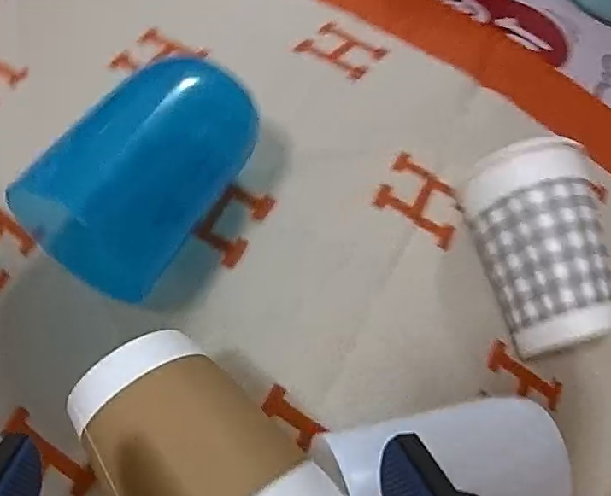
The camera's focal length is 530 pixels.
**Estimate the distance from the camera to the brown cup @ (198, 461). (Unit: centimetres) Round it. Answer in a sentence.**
The depth of the brown cup @ (198, 461) is 14 cm.

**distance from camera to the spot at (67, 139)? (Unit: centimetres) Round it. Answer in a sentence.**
From where the picture was taken, the spot at (67, 139) is about 19 cm away.

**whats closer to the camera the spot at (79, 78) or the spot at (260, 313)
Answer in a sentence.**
Of the spot at (79, 78) and the spot at (260, 313), the one in front from the camera's view is the spot at (260, 313).

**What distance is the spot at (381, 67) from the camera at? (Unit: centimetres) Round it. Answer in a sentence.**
The range from the camera to the spot at (381, 67) is 32 cm.

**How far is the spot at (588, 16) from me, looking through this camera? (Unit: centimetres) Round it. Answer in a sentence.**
From the lens, the spot at (588, 16) is about 44 cm away.

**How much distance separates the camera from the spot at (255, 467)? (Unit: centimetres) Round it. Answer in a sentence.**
Seen from the camera, the spot at (255, 467) lies at a depth of 14 cm.

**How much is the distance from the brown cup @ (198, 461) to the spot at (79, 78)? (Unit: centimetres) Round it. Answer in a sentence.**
distance from the brown cup @ (198, 461) to the spot at (79, 78) is roughly 24 cm

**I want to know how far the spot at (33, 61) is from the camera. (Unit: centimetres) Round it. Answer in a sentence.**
From the look of it, the spot at (33, 61) is 28 cm from the camera.

